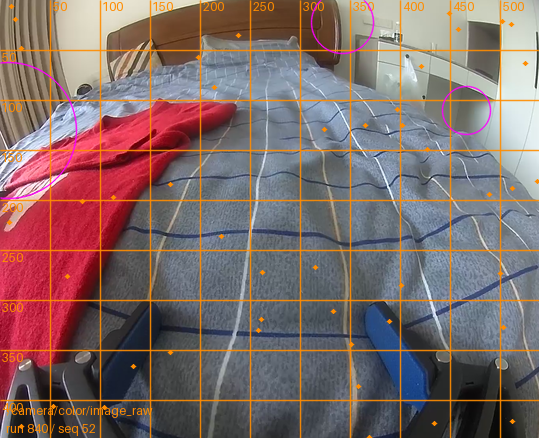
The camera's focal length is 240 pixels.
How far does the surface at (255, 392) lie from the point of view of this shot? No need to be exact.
~6 cm
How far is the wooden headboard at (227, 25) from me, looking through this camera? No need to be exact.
~128 cm
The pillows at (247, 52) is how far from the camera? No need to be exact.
~119 cm
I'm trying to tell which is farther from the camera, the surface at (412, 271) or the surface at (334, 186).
The surface at (334, 186)
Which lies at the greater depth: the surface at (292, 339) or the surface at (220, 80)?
The surface at (220, 80)
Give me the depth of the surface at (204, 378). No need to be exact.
~7 cm
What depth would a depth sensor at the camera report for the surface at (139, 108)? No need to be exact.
~45 cm
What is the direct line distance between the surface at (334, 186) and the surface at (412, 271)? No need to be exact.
~8 cm
